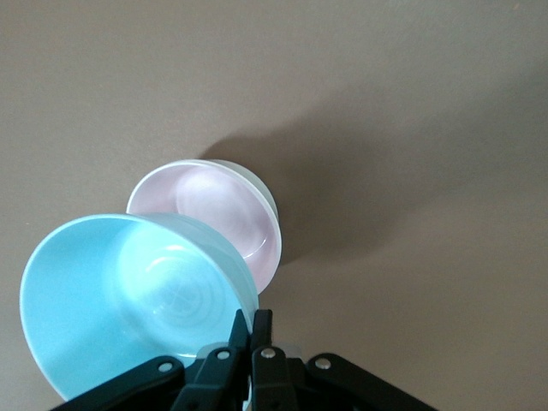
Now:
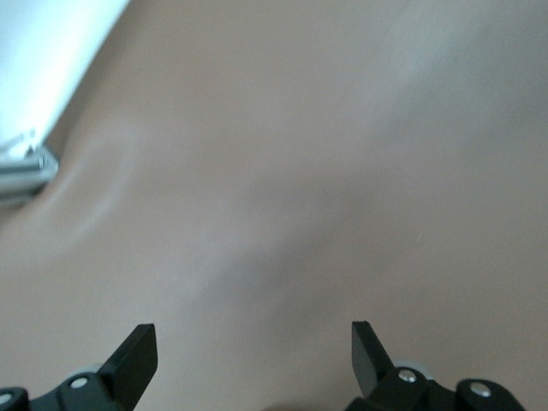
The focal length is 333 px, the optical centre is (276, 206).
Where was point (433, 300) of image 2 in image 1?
out of view
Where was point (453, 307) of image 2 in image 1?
out of view
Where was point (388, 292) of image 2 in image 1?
out of view
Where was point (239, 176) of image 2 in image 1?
out of view
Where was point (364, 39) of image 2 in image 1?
out of view
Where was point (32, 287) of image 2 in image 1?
out of view
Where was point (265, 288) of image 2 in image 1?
out of view
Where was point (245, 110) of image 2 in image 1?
out of view
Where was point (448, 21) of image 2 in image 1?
out of view
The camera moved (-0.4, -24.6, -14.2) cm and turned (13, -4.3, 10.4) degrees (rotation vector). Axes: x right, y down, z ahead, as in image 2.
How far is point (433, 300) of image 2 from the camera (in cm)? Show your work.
Same point in image 1: out of view, so can't triangulate
Estimated depth ≈ 34.4 cm
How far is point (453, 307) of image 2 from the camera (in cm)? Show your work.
Same point in image 1: out of view, so can't triangulate
Estimated depth ≈ 34.0 cm
